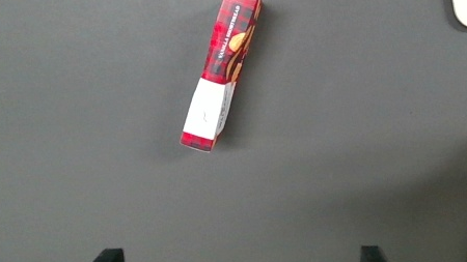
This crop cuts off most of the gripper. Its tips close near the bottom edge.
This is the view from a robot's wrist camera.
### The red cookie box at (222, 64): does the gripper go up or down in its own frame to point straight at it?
up

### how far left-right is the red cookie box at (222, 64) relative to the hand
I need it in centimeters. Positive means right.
-4.6

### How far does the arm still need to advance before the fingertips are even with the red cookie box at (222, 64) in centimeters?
37.0

